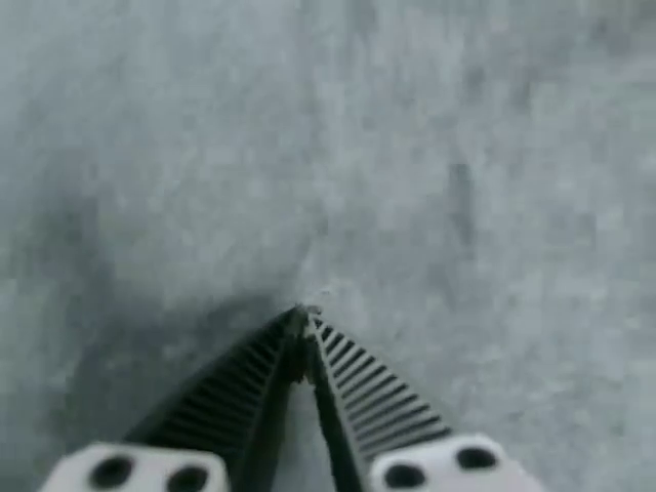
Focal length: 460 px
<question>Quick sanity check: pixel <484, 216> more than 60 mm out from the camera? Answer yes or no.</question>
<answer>Yes.</answer>
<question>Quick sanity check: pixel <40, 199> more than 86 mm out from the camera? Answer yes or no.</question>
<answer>Yes.</answer>
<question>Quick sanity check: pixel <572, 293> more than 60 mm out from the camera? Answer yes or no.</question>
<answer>Yes.</answer>
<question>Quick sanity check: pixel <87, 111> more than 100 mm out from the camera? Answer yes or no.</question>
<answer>Yes.</answer>
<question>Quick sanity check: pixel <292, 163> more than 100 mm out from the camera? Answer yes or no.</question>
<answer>Yes.</answer>
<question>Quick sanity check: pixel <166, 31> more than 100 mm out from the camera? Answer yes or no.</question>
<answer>Yes.</answer>
